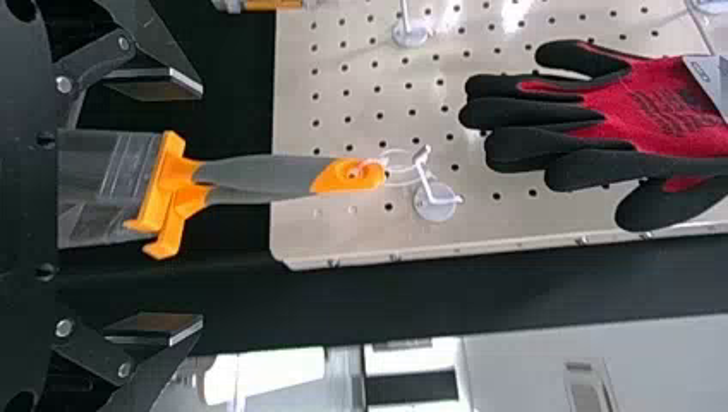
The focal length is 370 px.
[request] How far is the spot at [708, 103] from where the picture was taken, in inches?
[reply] 8 in
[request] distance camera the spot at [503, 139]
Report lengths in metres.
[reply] 0.18 m
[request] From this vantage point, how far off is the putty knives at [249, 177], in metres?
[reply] 0.22 m
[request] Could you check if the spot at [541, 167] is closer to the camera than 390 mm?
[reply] yep
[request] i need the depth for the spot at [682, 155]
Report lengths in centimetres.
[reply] 19 cm
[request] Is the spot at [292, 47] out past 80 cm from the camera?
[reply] nope
